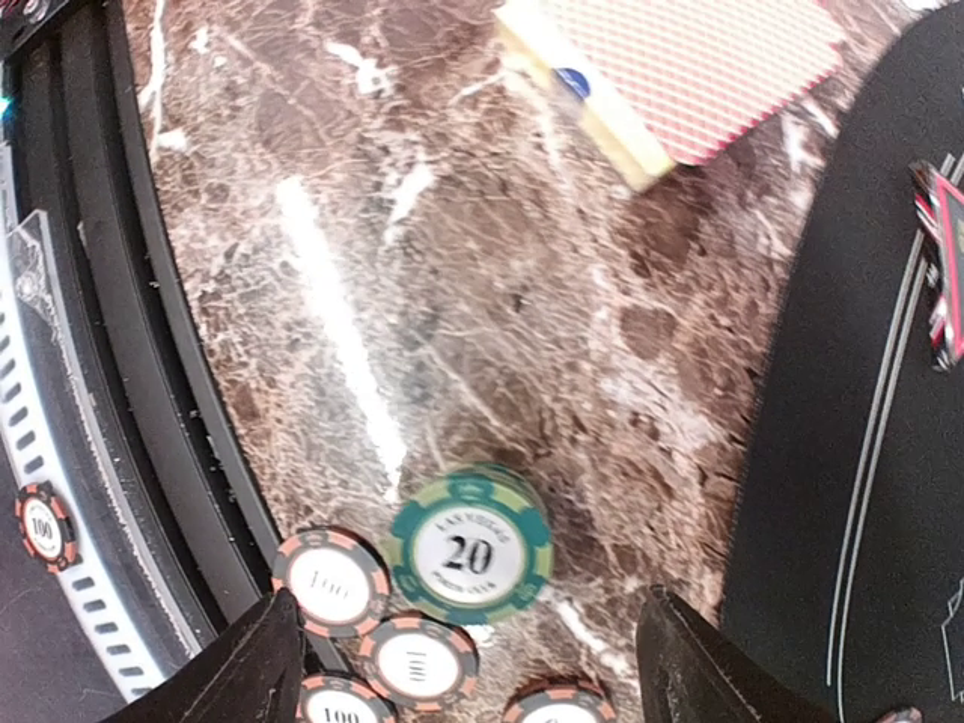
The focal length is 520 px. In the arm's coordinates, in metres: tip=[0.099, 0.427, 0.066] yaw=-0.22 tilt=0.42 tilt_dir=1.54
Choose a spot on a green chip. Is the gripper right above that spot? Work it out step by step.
Green chip: at (470, 546)
Spot straight below the gripper: (478, 575)
Gap right in the picture: about -0.002 m
Gap up in the picture: about 0.008 m
Picture right, in the arm's axes = (cos(yaw), sin(yaw)) = (cos(-0.22), sin(-0.22)) = (0.976, -0.218)
Picture up, in the arm's axes = (-sin(yaw), cos(yaw)) = (0.218, 0.976)
Move = gap right * picture right + gap up * picture up = -0.002 * (0.976, -0.218) + 0.008 * (0.218, 0.976) = (0.000, 0.008) m
Goal = tip + move = (0.099, 0.427) + (0.000, 0.008) = (0.099, 0.435) m
Distance to move = sqrt(0.000^2 + 0.008^2) = 0.008 m
Lined up (within 0.02 m)? 0.008 < 0.02, so yes
